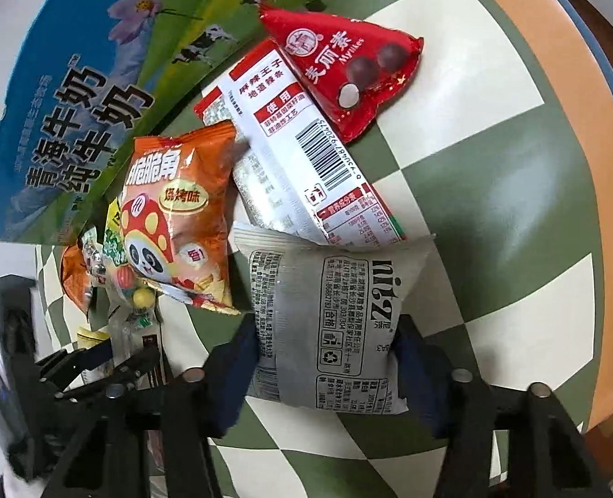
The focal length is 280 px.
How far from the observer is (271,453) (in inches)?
6.66

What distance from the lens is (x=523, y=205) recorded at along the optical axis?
8.6 cm

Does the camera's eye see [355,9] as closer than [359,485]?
Yes

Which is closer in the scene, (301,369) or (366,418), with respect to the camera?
(301,369)

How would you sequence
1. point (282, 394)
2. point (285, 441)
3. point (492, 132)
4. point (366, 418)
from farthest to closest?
point (285, 441) > point (366, 418) > point (282, 394) > point (492, 132)

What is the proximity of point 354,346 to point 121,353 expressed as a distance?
21.5cm

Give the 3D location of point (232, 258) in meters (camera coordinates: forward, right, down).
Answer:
(0.146, -0.039, 0.005)

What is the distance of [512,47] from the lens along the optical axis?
0.232 ft

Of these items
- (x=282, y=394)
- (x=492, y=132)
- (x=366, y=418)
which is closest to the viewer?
(x=492, y=132)

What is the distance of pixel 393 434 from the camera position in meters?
0.127

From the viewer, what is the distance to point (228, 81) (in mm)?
132

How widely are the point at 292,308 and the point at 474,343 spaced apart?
8.1 centimetres

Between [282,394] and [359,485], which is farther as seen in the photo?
[359,485]

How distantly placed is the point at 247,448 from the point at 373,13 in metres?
0.285

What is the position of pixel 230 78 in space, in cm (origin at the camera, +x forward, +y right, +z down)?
(13.1, -4.3, -9.2)

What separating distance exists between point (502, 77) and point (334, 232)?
9.8 centimetres

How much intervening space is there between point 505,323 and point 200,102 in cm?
19.4

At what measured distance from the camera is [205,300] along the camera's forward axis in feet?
0.449

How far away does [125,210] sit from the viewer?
12.7 cm

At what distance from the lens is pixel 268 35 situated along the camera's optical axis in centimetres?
11.9

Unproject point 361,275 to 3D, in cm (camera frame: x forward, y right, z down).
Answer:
(9.8, 1.9, 0.9)

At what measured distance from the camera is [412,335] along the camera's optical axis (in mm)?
94

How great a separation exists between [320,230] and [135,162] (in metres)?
0.106
